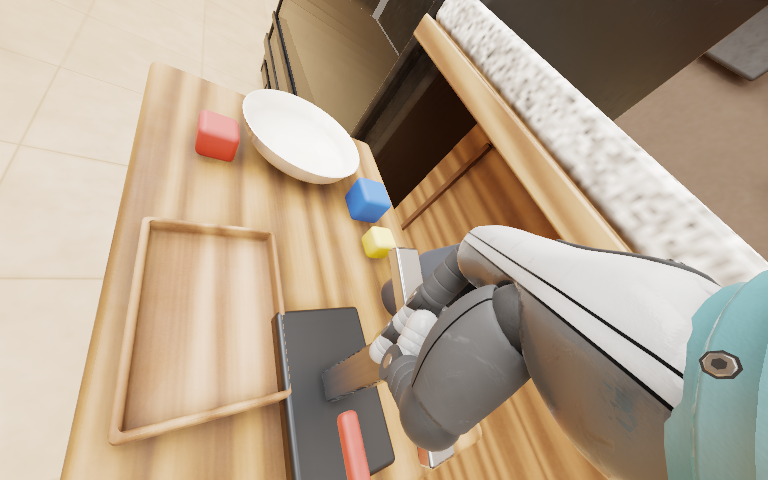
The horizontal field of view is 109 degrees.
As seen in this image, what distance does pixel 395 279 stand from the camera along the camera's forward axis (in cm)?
20.0

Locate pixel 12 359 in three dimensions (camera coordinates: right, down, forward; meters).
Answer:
(-0.909, 0.292, 0.672)

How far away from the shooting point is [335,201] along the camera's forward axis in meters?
0.459

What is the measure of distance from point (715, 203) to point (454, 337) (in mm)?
4569

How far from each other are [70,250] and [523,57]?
4.304 feet

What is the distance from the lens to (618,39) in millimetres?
798

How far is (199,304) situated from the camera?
25.3 cm

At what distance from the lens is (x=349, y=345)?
301 mm

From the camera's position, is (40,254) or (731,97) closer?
(40,254)

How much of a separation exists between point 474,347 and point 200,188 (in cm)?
36.0

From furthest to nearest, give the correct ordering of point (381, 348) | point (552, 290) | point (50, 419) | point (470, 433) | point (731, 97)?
point (731, 97)
point (50, 419)
point (470, 433)
point (381, 348)
point (552, 290)

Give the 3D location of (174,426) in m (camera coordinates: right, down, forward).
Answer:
(-0.144, 0.129, 0.189)

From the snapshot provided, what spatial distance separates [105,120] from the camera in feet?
3.767

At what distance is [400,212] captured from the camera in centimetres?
96.5

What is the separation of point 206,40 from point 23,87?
1.174 m

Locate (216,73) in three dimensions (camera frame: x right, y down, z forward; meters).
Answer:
(-1.067, -1.060, 1.748)

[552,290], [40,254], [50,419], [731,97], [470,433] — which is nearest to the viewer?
[552,290]

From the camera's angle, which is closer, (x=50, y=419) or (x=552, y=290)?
(x=552, y=290)

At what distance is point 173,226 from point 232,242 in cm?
5.5

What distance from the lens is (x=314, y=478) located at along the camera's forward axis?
0.714ft

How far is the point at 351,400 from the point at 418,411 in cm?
21.1

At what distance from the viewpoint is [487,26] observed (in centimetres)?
52.8

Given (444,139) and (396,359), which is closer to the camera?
(396,359)
